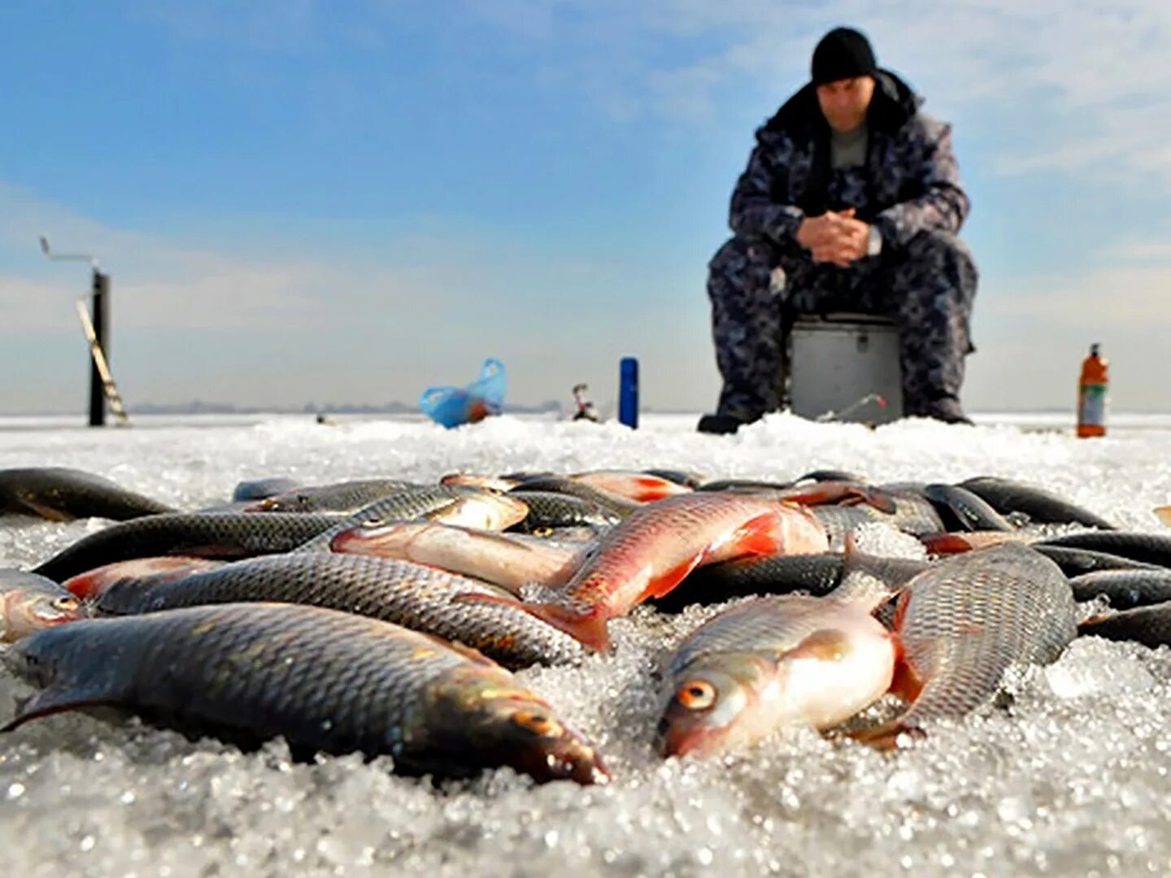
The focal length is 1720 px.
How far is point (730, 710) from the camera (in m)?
2.310
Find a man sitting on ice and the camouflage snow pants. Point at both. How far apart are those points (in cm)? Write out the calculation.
Man sitting on ice: pixel (843, 236), depth ≈ 468.1 cm
Camouflage snow pants: pixel (855, 288), depth ≈ 491.4 cm
Offset in the image plane ≈ 14.1 cm
Depth offset = 491.4 - 468.1 = 23.3 cm
Straight-line distance = sqrt(offset in the image plane^2 + depth offset^2) = sqrt(14.1^2 + 23.3^2) = 27.2 cm
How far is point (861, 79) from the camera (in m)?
4.682
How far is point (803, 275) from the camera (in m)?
4.908
